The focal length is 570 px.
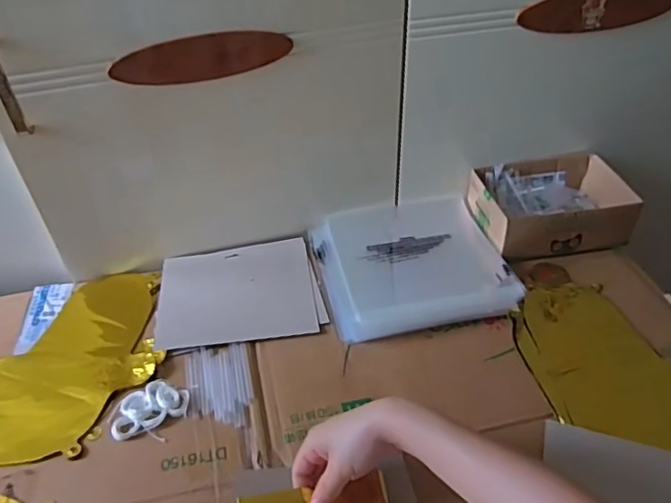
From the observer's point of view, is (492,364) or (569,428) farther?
(492,364)

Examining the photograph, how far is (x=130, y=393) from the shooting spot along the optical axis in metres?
0.607

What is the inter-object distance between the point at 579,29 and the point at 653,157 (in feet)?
0.945

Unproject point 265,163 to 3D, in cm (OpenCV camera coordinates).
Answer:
(-9.1, -11.5, 73.2)

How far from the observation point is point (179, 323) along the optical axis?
69.1 cm

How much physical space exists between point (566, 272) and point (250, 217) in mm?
428

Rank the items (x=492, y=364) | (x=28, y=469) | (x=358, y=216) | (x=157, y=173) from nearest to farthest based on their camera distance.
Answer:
1. (x=28, y=469)
2. (x=492, y=364)
3. (x=157, y=173)
4. (x=358, y=216)

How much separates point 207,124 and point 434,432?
44.5 cm

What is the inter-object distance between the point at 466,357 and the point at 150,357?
0.362m

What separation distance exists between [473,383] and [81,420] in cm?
42.2

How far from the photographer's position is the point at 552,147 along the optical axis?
85.4 centimetres

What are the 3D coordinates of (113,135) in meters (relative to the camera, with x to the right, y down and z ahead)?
(-0.261, -0.137, 0.659)

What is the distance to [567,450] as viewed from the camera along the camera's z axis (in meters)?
0.564

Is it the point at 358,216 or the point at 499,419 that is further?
the point at 358,216

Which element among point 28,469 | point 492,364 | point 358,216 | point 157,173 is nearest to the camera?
point 28,469

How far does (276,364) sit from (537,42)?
0.558 meters

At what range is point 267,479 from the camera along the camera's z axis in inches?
21.26

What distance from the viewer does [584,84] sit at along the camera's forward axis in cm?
81.2

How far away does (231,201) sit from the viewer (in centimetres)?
75.9

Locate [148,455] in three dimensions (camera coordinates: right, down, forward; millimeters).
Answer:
(-188, 205, 564)

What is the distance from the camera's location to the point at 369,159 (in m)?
0.758

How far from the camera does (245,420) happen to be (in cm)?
59.0
